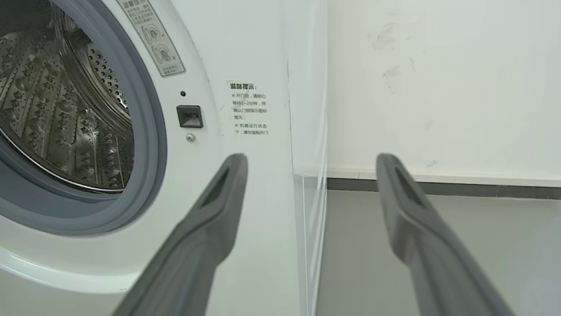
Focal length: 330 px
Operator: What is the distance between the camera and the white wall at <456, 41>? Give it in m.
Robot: 0.762 m
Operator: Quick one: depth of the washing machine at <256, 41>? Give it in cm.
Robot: 25.4 cm
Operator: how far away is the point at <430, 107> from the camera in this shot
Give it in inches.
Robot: 33.4 in
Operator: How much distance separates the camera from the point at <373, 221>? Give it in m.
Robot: 0.895 m
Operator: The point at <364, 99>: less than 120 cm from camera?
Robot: yes
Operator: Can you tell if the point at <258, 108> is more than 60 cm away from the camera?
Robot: no
